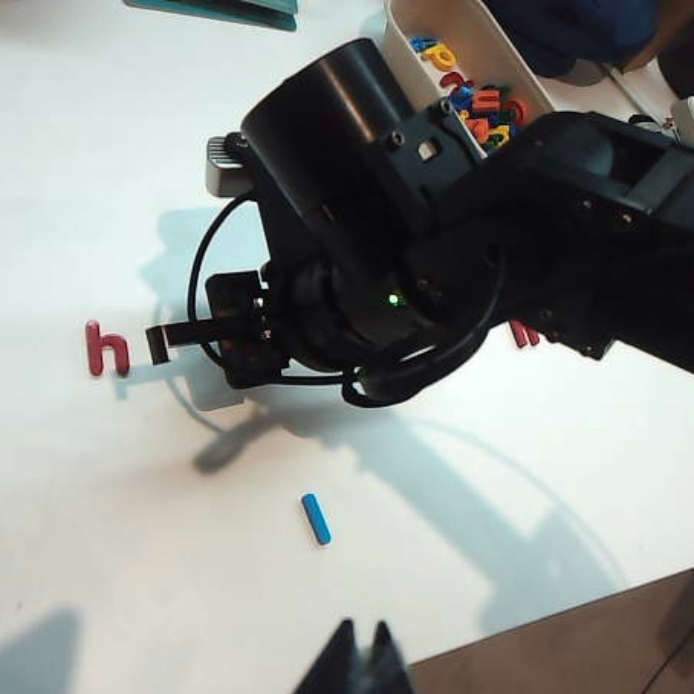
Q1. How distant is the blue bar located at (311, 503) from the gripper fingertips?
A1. 33.4 centimeters

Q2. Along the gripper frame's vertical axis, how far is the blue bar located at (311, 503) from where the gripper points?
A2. 19.6 centimeters down

